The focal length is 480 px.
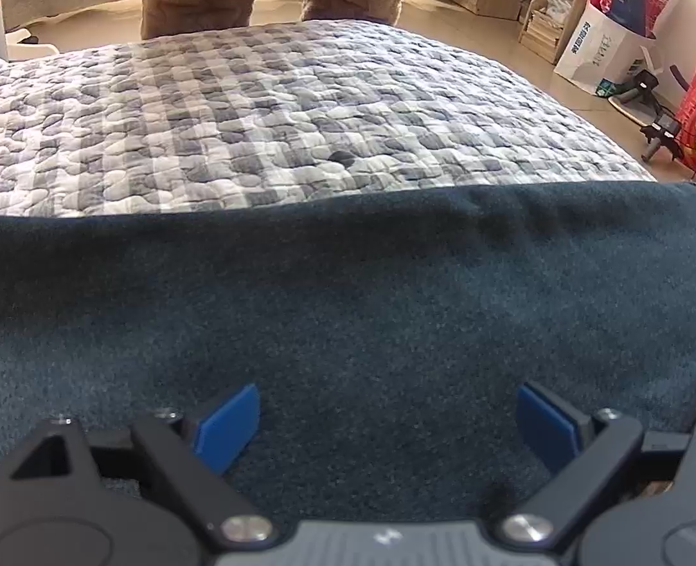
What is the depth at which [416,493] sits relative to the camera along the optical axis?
0.501ft

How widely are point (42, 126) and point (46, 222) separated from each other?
0.154m

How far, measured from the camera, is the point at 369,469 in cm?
15.7

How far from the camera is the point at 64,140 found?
0.900 ft

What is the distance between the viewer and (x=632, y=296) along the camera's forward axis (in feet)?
0.766

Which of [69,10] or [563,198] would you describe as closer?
[563,198]

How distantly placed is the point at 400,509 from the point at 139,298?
12.8cm

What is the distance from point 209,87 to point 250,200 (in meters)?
0.146

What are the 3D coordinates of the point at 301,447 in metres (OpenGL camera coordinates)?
(-0.017, -0.057, -0.159)

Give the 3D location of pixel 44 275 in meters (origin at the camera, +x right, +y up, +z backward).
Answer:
(-0.130, 0.003, -0.176)

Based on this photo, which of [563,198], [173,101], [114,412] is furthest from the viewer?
[173,101]

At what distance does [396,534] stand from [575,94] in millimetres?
1873

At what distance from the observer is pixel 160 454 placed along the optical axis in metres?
0.078

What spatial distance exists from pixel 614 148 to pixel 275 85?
332 mm

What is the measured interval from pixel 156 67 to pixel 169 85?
4.2 centimetres

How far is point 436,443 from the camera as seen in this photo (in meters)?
0.166

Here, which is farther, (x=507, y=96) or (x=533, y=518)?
(x=507, y=96)

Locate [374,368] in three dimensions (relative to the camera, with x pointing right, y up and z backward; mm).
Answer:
(10, -33, -185)

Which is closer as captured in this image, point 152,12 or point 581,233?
point 581,233

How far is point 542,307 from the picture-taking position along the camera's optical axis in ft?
0.723

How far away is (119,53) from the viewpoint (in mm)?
373

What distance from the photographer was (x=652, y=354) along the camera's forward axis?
0.205 meters

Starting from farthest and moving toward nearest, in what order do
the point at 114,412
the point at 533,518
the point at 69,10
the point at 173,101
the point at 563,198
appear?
the point at 69,10 → the point at 173,101 → the point at 563,198 → the point at 114,412 → the point at 533,518
